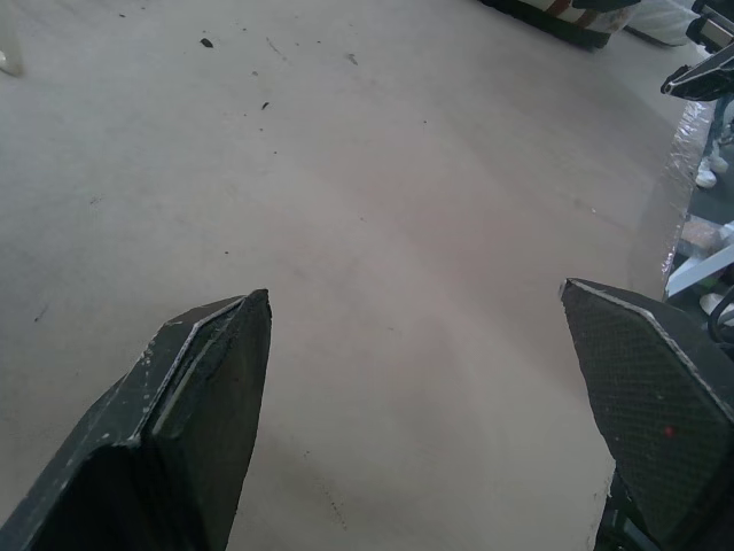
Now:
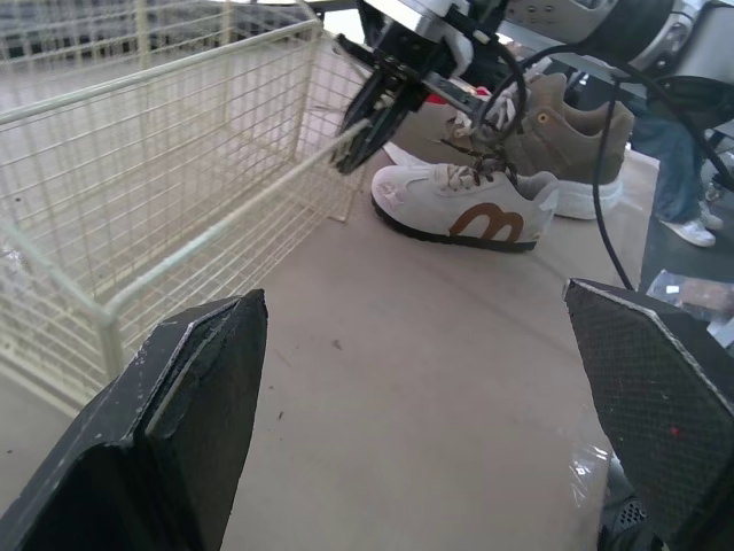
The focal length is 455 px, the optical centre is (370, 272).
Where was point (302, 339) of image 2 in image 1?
[291, 34]
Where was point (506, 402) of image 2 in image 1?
[547, 173]
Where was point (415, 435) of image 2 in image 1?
[431, 171]
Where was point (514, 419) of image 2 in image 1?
[555, 191]
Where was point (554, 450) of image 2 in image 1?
[599, 234]
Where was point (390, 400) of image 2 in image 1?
[402, 128]
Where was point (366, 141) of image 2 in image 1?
out of view
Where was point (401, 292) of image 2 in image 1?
[429, 33]
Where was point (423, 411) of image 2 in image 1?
[444, 151]
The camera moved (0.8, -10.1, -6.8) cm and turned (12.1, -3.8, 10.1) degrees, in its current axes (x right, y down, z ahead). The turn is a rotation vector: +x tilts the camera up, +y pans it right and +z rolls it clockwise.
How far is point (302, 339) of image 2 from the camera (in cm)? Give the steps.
Match in image 1: (291, 34)
Lens distortion: small
With the camera's turn undone = (291, 34) rotated by (-12.1, 3.8, -10.1) degrees = (298, 160)
Disparity in y = 160 - 339 = -179 px
Pixels from centre = 160 - 272 = -112 px
Depth = (focal length · move down - pixels from centre · move ahead) / disparity = (455 · (-10.1) - (-112) · (-6.8)) / (-179) = (-4595.5 - 761.6) / (-179) = -5357.1 / (-179) = 29.9 cm
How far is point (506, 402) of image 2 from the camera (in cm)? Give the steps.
Match in image 1: (547, 173)
Lens distortion: small
With the camera's turn undone = (547, 173) rotated by (-12.1, 3.8, -10.1) degrees = (565, 237)
Disparity in y = 237 - 402 = -165 px
Pixels from centre = 237 - 272 = -35 px
Depth = (focal length · move down - pixels from centre · move ahead) / disparity = (455 · (-10.1) - (-35) · (-6.8)) / (-165) = (-4595.5 - 238) / (-165) = -4833.5 / (-165) = 29.3 cm
